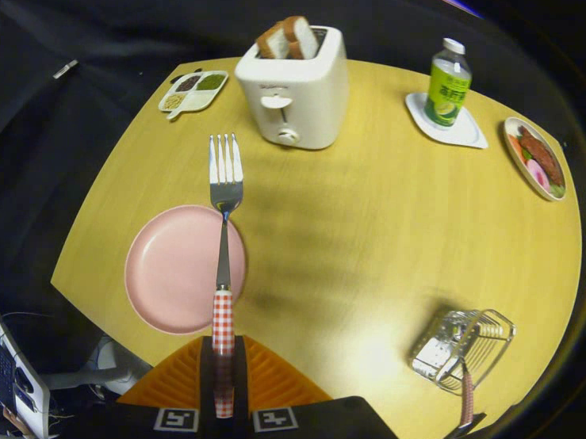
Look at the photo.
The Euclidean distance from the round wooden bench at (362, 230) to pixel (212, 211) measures 21.9 cm.
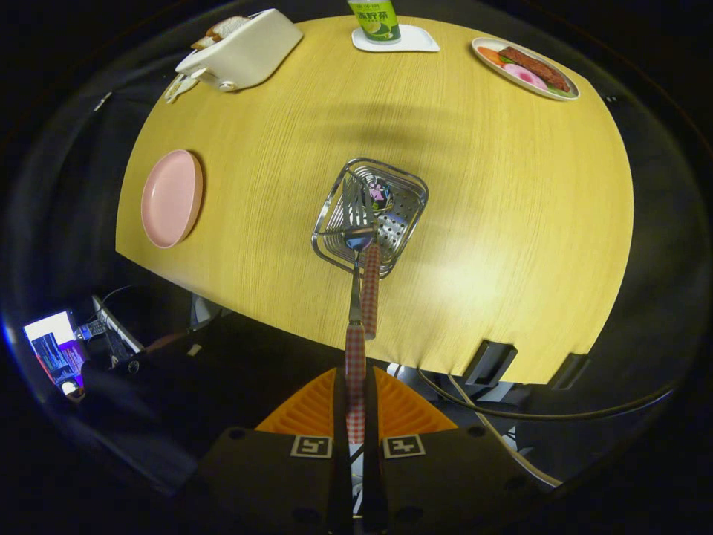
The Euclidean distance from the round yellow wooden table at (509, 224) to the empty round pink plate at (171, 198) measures 58.1 cm.
